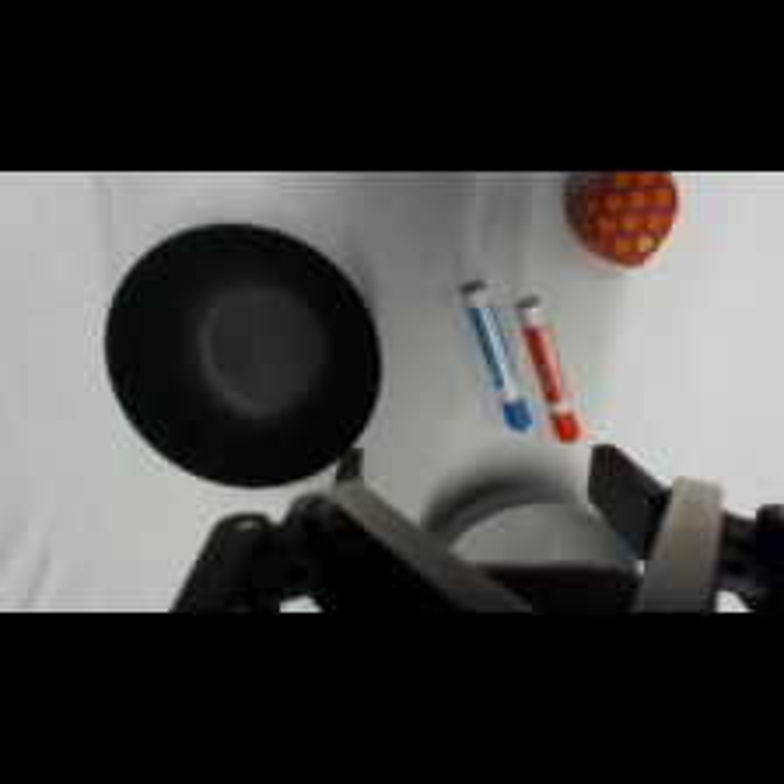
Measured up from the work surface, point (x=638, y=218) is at five centimetres.
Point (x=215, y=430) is two centimetres above the work surface.
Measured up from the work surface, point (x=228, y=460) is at four centimetres.
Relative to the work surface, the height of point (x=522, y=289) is zero centimetres.
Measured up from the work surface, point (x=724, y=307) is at zero centimetres.
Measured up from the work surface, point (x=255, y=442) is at two centimetres.
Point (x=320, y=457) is five centimetres above the work surface.
